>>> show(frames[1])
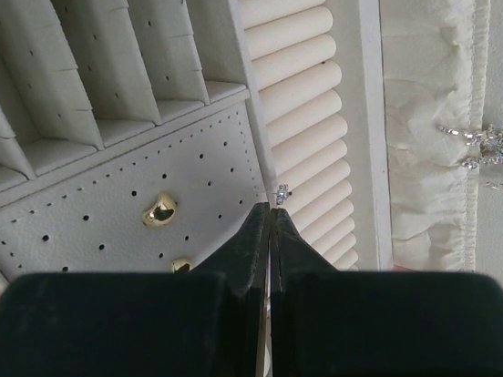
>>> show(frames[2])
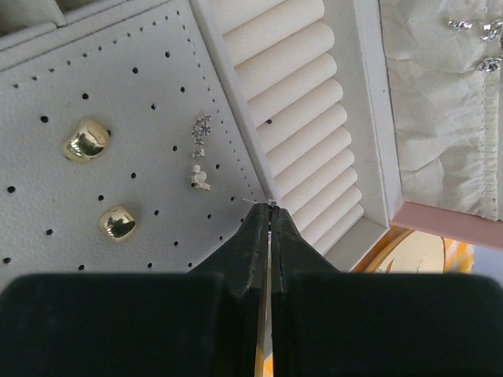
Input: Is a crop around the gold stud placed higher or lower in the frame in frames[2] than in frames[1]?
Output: Higher
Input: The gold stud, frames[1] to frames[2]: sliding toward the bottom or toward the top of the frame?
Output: Toward the top
